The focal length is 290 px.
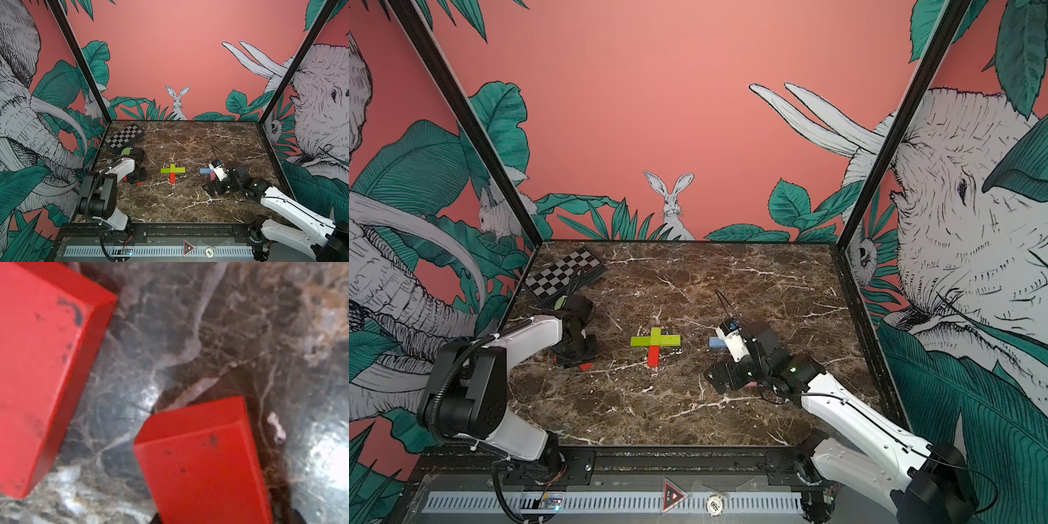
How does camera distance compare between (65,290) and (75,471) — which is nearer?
(65,290)

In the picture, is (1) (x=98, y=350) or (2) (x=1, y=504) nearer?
(1) (x=98, y=350)

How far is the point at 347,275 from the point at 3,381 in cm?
8.9

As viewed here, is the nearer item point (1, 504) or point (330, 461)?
point (330, 461)

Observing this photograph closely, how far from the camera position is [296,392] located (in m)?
0.079

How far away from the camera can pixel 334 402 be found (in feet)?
0.253

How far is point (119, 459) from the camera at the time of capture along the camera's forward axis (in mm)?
101

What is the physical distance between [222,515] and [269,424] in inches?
1.07

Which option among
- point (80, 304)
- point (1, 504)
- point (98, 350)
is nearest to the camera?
point (80, 304)

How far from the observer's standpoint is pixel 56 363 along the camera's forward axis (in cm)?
7.4

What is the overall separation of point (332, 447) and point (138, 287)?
0.071 metres

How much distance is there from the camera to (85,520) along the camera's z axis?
0.378 ft

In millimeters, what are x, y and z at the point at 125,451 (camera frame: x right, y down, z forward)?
(-15, 17, 99)

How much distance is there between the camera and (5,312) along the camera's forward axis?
0.072 m

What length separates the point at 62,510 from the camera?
0.115 m

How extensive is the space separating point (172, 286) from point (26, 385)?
43 mm

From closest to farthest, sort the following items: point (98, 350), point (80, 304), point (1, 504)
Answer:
point (80, 304), point (98, 350), point (1, 504)

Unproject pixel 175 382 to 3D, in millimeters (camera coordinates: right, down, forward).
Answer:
(1, -3, 86)

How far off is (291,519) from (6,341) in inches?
3.47

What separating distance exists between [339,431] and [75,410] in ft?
0.265

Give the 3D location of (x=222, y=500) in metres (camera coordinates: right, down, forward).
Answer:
(0.013, 0.027, 0.079)

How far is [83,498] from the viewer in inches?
4.37

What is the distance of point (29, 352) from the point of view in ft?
0.246
